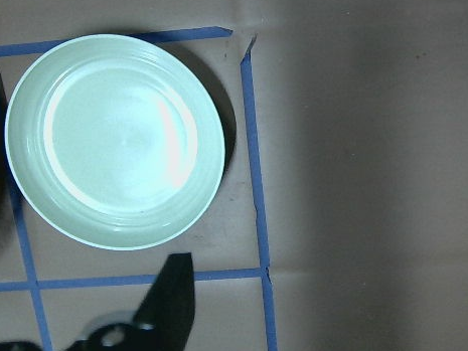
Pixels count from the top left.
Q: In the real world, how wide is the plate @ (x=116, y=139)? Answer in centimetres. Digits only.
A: 19.3
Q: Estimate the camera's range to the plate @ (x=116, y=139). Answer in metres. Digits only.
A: 0.435
